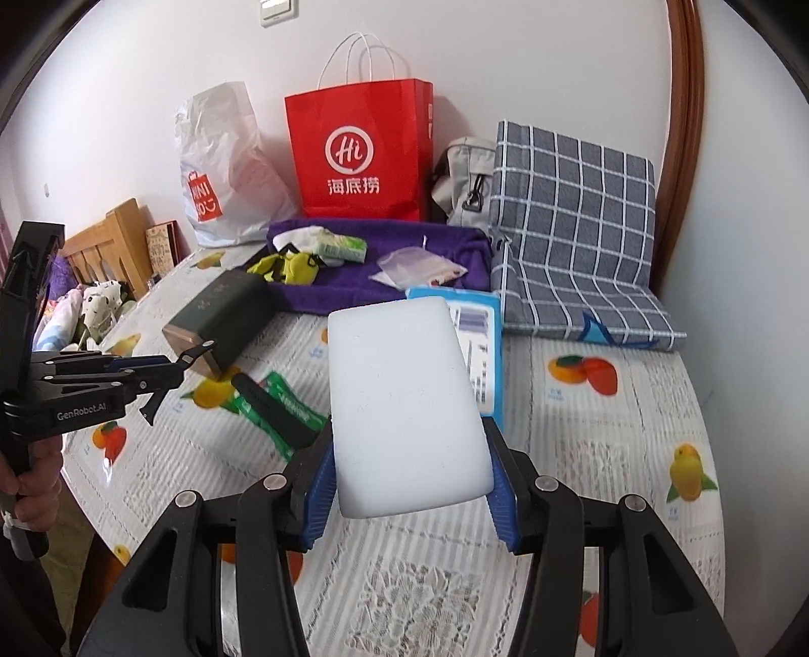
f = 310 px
1. Set the gripper width for the white sponge block at 405,400: how wide is it? (Unit: cm) Answer in JSON.
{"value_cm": 4.9}
2. Please tell me the depth of the white sponge block at 405,400 as seen from the camera. (Unit: cm) Answer in JSON.
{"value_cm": 10.3}
